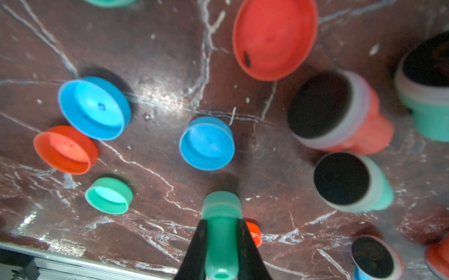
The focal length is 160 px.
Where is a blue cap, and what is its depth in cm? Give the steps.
Pixel: (207, 143)
Endpoints: (192, 165), (224, 123)
Size in pixels = √((224 - 192)² + (165 - 123)²) = 53 px
Actual size ≈ 2.7 cm
Depth = focal length × actual size / size in pixels = 160 × 2.7 / 53 = 8.2 cm
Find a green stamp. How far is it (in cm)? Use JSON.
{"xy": [221, 218], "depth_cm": 8.8}
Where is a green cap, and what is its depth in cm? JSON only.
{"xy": [109, 195], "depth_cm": 10.9}
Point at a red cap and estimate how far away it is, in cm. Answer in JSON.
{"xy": [65, 148], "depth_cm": 8.7}
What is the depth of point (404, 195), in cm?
10.0
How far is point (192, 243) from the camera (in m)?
0.070
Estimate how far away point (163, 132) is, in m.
0.082
